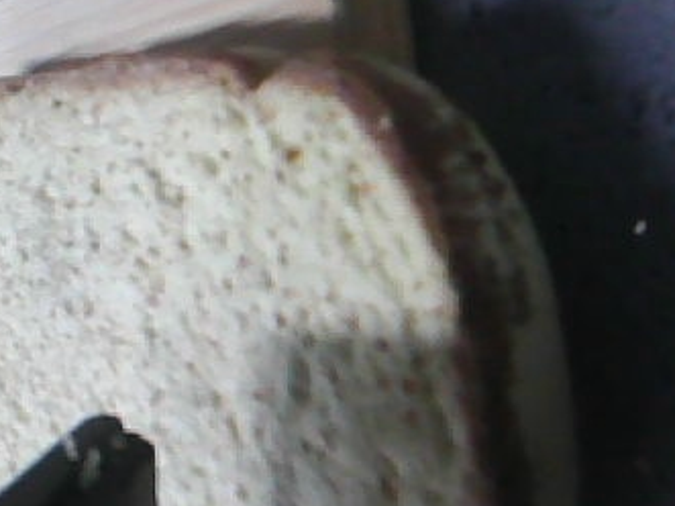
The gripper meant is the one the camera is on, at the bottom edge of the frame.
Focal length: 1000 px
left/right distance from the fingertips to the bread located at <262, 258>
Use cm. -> Best guess: 2.2cm left.
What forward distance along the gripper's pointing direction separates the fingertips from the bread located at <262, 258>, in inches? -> 1.0in.
